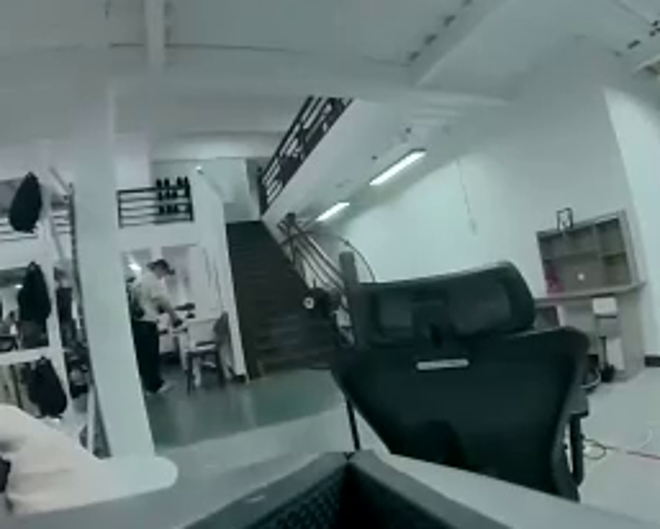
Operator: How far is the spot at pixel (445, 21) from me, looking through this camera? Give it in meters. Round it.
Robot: I'd estimate 2.57 meters.
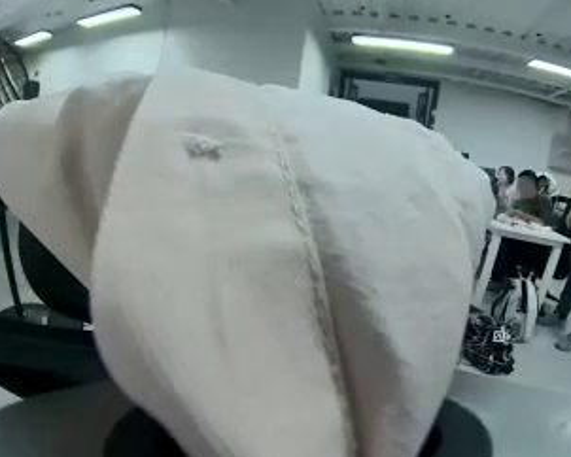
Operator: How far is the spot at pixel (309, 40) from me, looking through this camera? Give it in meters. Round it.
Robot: I'd estimate 2.82 meters.
